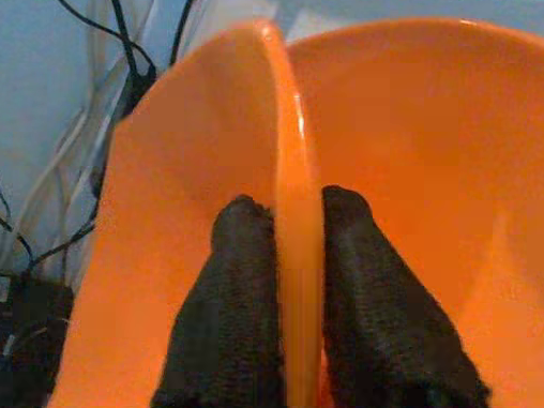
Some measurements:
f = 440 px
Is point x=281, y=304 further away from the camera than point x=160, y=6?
No
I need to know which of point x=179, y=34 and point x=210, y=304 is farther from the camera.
Probably point x=179, y=34.
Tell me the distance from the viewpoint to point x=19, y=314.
That's 444 mm.
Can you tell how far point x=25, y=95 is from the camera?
About 408 mm from the camera.
